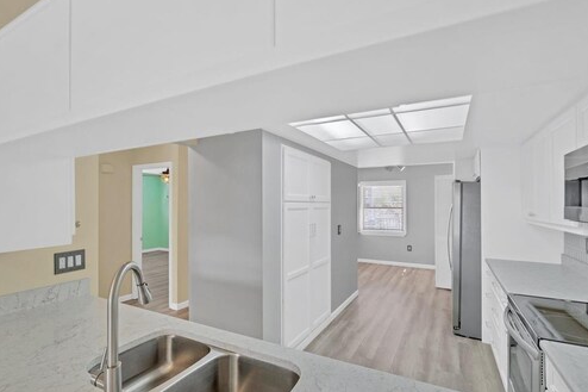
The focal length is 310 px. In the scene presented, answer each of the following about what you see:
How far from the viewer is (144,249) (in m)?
9.03

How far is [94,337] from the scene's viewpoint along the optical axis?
1327mm

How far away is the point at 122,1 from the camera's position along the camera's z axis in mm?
790

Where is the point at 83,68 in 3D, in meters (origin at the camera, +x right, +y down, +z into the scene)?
(-0.59, -0.36, 0.87)

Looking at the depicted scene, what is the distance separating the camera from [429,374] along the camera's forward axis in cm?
277

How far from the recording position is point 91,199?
2016 mm

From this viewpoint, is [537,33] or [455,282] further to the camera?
[455,282]

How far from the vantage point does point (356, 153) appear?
4871 millimetres

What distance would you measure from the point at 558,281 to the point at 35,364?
10.9 ft

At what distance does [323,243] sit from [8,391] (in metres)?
3.19

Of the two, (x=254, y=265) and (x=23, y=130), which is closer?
(x=23, y=130)

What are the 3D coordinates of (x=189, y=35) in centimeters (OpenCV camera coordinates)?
(-22, -34, 67)

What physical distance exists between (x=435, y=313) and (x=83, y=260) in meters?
4.30

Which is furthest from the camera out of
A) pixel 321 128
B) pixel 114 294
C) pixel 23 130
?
pixel 321 128

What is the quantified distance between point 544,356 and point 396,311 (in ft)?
10.5

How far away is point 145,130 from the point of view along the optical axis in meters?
1.00

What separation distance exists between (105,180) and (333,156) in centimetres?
320

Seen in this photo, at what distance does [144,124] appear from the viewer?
93 centimetres

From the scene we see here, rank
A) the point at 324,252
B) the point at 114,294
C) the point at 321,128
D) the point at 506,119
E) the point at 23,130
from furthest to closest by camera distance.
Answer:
the point at 324,252, the point at 321,128, the point at 506,119, the point at 23,130, the point at 114,294

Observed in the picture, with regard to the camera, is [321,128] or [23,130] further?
[321,128]

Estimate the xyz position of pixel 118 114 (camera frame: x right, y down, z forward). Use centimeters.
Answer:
(-47, -21, 82)

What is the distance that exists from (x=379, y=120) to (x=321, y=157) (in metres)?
1.03

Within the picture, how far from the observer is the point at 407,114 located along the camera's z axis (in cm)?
293
